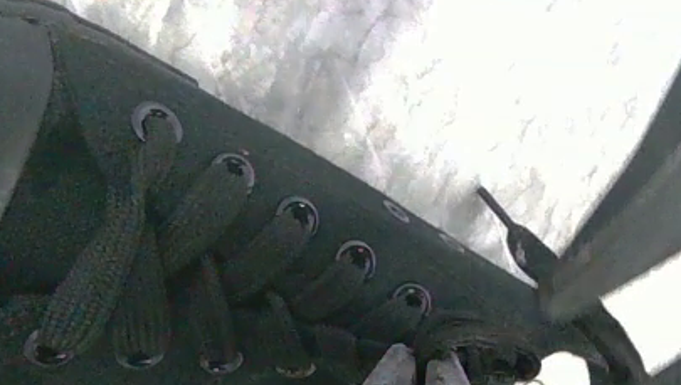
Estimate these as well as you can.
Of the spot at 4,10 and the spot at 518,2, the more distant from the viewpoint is the spot at 518,2.
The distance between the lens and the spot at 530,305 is 17.8 cm.
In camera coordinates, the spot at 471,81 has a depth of 24.6 cm.
